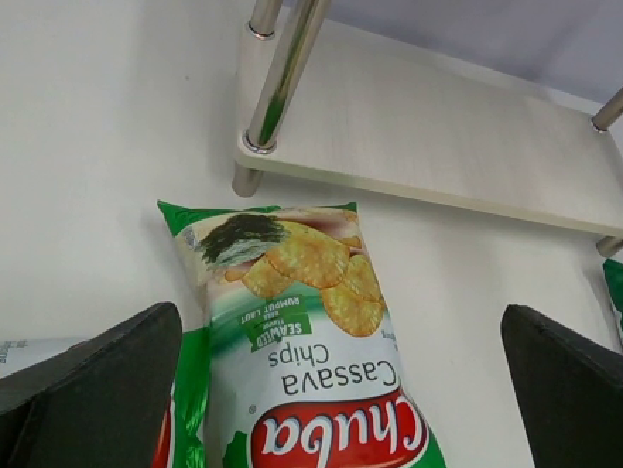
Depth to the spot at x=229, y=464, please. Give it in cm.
34.9 cm.
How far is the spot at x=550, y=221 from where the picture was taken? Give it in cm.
57.8 cm.
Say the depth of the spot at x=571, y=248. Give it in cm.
65.2 cm.
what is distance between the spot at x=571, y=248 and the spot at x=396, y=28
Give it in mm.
387 mm.
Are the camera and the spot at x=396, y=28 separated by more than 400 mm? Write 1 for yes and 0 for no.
1
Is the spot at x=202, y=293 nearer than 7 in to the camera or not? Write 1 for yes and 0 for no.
0
